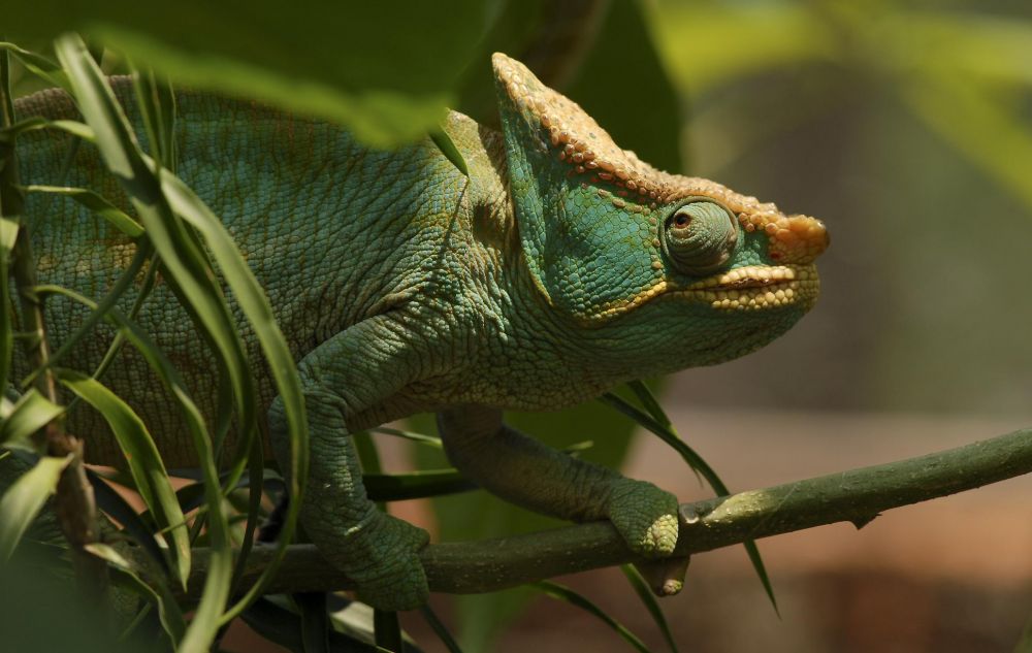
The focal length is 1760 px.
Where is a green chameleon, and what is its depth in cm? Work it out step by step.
Location: (437, 295)
Opposite edges: (40, 270), (802, 314)
Span in the image = √((802 − 40)² + (314 − 270)²) = 763 px
Real span ≈ 18.5 cm
Depth = focal length × real span / span in the image = 1760 × 18.5 / 763 = 42.7 cm
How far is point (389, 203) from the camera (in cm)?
42.4
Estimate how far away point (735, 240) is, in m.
0.431
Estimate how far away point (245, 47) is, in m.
0.199
